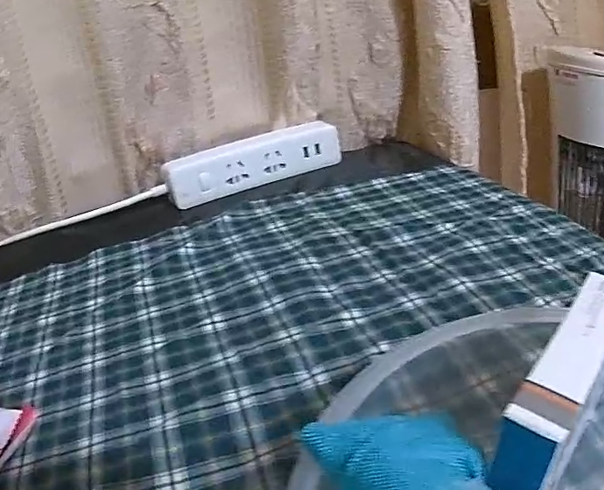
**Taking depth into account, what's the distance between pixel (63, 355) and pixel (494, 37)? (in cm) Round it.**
58 centimeters

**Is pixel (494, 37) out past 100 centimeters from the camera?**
No

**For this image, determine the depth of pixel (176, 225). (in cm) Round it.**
48 centimeters

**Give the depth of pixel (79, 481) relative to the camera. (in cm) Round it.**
21 centimeters

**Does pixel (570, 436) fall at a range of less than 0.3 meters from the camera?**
Yes

